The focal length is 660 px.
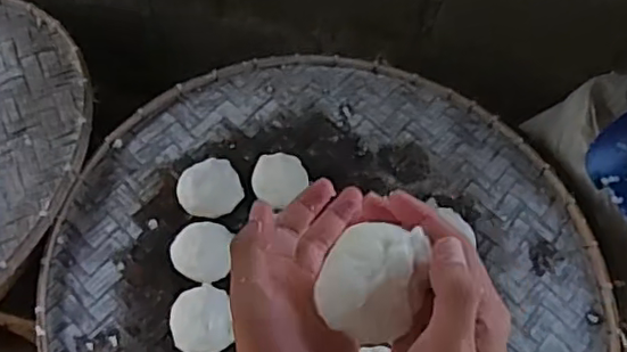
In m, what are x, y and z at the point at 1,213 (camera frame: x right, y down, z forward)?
(-0.401, 0.048, 0.835)

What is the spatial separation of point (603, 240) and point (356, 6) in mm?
520

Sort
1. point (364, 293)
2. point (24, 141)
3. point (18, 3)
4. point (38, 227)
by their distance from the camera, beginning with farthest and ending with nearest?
1. point (18, 3)
2. point (24, 141)
3. point (38, 227)
4. point (364, 293)

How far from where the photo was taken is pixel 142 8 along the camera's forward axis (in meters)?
1.132

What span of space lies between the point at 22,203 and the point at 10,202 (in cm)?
1.5

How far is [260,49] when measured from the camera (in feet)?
3.793

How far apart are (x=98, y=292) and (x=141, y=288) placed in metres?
0.052

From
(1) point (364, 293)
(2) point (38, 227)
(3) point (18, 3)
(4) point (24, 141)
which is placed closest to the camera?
(1) point (364, 293)

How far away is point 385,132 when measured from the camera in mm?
983

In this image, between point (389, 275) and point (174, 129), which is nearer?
point (389, 275)

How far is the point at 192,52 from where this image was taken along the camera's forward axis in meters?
1.174

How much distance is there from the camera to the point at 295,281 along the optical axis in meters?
0.405

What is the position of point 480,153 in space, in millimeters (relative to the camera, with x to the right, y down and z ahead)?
(247, -33, 979)

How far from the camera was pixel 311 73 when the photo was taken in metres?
1.028

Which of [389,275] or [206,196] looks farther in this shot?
[206,196]

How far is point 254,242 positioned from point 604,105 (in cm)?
83.0

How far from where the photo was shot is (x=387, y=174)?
941mm

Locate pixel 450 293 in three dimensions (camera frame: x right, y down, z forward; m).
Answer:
(0.069, 0.059, 0.331)

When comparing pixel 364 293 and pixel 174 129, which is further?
pixel 174 129

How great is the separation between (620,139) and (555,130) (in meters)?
0.100

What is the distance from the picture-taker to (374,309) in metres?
0.358

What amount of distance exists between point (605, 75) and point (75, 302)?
2.802 ft

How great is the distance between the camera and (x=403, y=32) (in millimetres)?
1072
